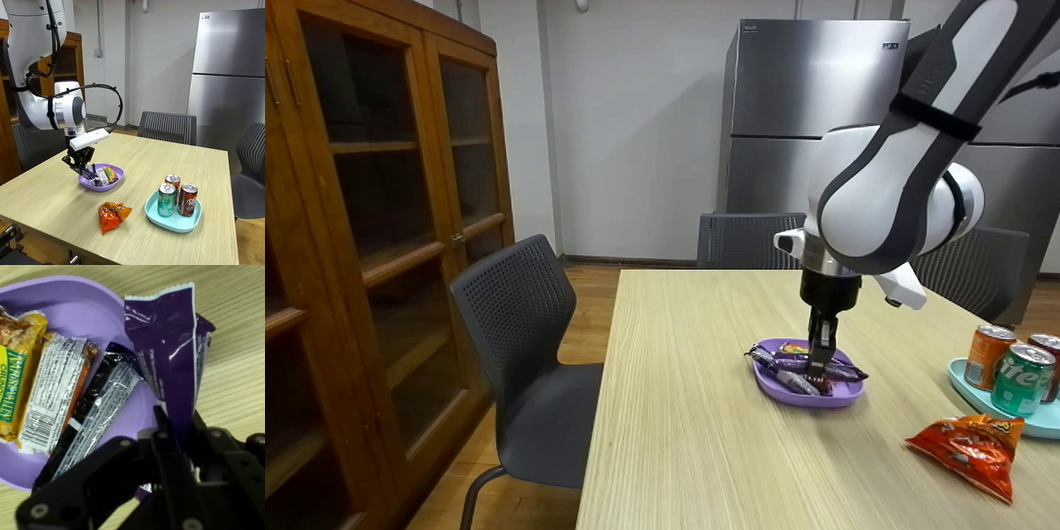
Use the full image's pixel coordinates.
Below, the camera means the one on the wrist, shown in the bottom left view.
Looking at this picture, how long is the white-labelled bar @ <53, 392>? Use centimeters. Write numbers in words.
=> eleven centimetres
Any idea how wide the white-labelled bar @ <53, 392> is? Use centimeters. Write numbers in words.
=> four centimetres
From where this photo was taken, how far away is the purple-wrapped bar @ <165, 346>? Use centimeters. Write numbers in words.
=> twelve centimetres
What's the length of the vector from the purple dish @ <75, 313> to the white-labelled bar @ <53, 392>? Use centimeters. Write numbers in words.
=> seven centimetres
